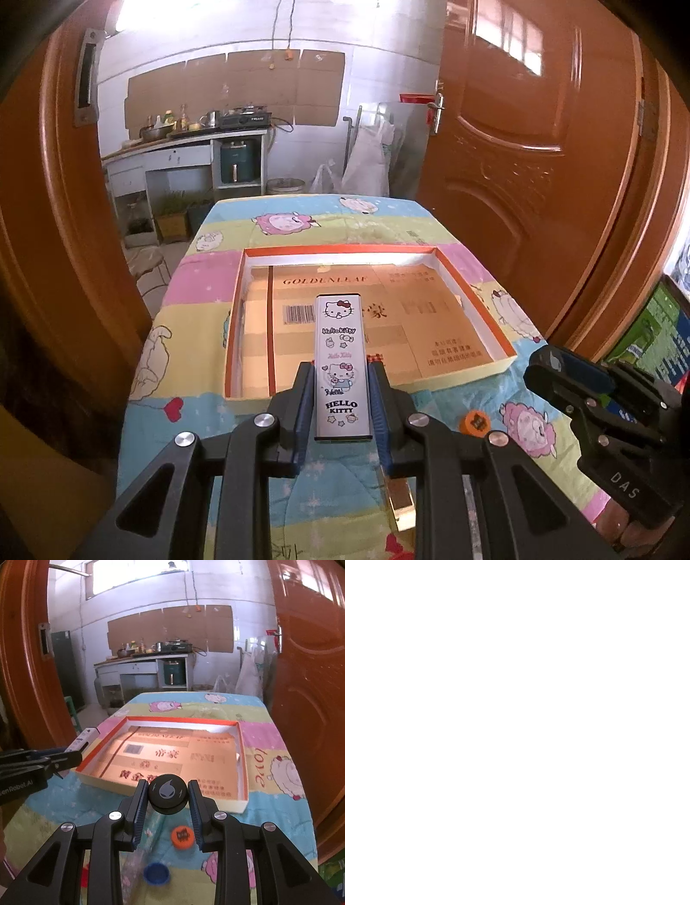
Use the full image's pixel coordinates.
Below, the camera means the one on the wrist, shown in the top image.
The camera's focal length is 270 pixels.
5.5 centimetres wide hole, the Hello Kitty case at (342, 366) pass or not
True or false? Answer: true
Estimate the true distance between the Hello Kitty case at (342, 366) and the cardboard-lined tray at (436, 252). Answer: roughly 0.345 metres
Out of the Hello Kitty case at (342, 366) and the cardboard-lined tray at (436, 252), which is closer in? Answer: the Hello Kitty case
